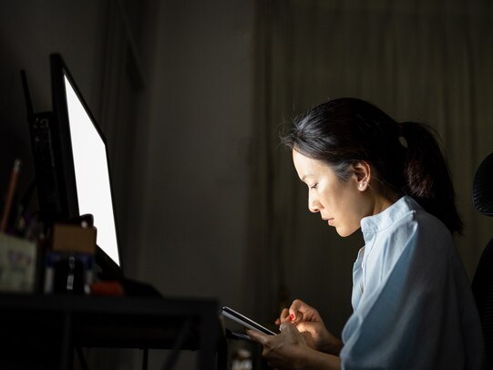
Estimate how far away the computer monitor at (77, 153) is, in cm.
105.9
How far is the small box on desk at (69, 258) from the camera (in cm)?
82.5
